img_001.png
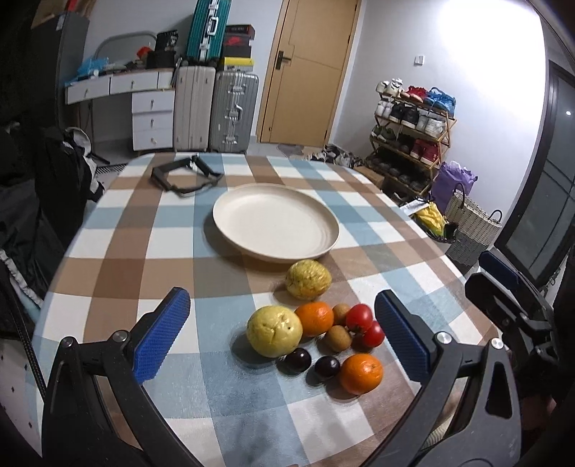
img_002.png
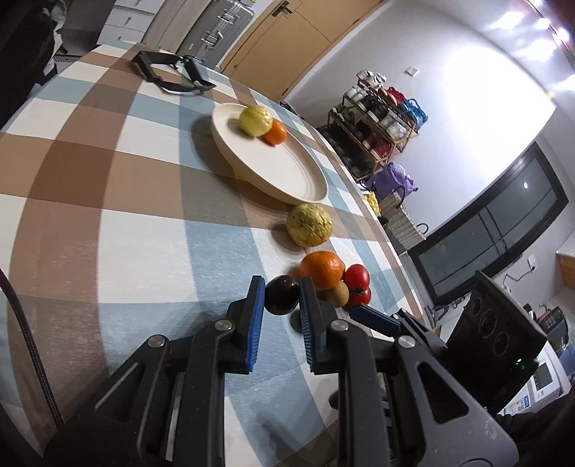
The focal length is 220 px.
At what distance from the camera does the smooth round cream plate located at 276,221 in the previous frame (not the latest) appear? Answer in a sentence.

The z-distance from the camera to the smooth round cream plate located at 276,221 in the previous frame (not the latest) is 417mm.

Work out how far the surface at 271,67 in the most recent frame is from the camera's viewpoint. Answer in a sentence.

From the lens, the surface at 271,67 in the most recent frame is about 2370mm away.

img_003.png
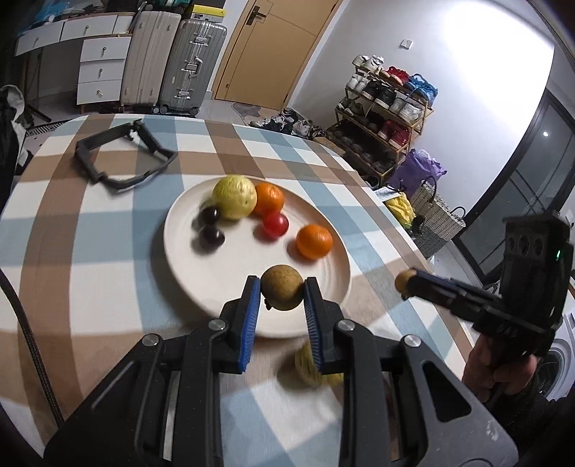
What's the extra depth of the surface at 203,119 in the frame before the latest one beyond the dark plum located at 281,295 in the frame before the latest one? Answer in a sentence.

How much farther the surface at 203,119 in the frame before the latest one is than the dark plum located at 281,295 in the frame before the latest one from the camera: 171mm.

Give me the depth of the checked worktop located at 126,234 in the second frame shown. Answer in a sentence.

Along the camera's viewing axis, the checked worktop located at 126,234 in the second frame shown is 137mm out.

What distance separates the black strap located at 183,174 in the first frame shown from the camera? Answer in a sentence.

Measured from the camera, the black strap located at 183,174 in the first frame shown is 516mm away.

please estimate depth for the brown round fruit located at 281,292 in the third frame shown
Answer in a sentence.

The camera sees the brown round fruit located at 281,292 in the third frame shown at a depth of 123mm.

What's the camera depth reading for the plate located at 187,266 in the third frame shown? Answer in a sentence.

The plate located at 187,266 in the third frame shown lies at roughly 209mm from the camera.

